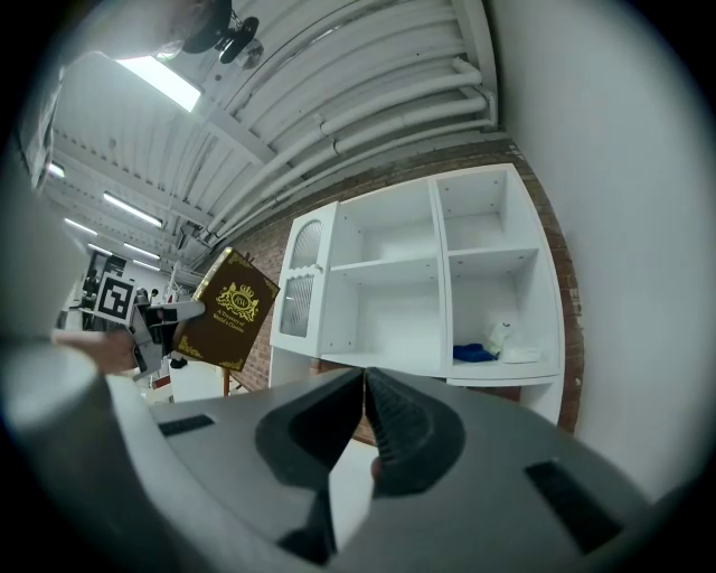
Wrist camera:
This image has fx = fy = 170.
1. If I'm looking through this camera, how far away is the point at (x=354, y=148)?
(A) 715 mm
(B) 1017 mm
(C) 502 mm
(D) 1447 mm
(B)
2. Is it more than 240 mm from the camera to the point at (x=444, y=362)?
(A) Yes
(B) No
(A)
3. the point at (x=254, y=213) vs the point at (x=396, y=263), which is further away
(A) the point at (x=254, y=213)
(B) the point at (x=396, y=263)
(A)
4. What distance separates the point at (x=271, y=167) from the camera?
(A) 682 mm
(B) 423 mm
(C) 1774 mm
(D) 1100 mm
(D)
